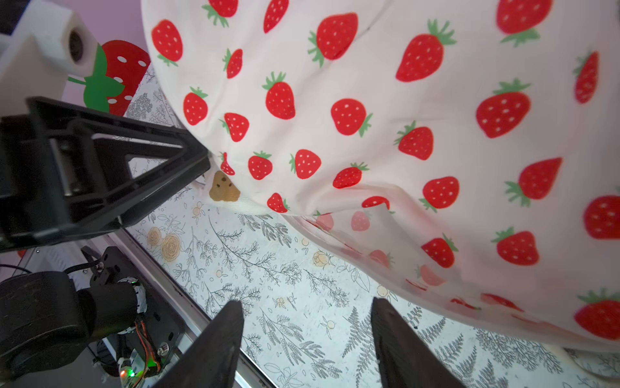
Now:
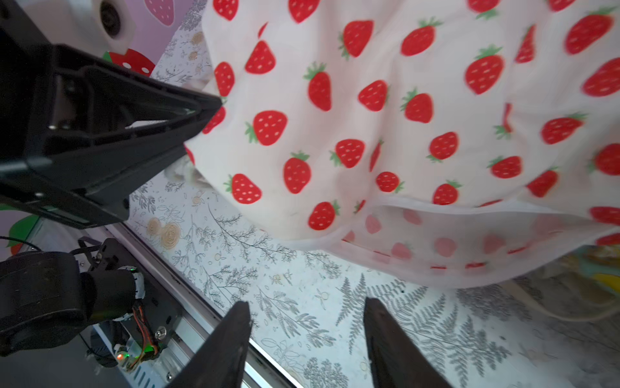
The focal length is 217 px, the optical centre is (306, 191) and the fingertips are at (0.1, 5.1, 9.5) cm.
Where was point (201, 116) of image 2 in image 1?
[186, 156]
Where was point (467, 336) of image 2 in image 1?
[486, 382]
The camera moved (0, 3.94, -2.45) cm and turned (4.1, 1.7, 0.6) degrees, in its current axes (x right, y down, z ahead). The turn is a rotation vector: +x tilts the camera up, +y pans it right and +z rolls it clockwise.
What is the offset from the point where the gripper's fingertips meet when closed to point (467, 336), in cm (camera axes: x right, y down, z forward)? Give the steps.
Same point in image 1: (486, 382)
Lens distortion: small
Corrected for the turn = (486, 382) rotated by (-4.1, -1.7, -0.6) degrees = (489, 404)
Disparity in y = 404 - 336 = 68 px
Pixels from centre = 404 - 191 = 213 px
Depth = (focal length · move down - pixels from centre · move ahead) / disparity = (217 · 3.94 - 213 · (-2.45)) / 68 = (854.98 - (-521.85)) / 68 = 1376.83 / 68 = 20.2 cm
Right of the camera ≈ 15.1 cm
Down from the camera ≈ 12.5 cm
From the fingertips = (right, down, depth) - fingertips = (15.1, 12.5, 20.2) - (0.1, 5.1, 9.5) = (15.0, 7.4, 10.7) cm
Between the fingers? no
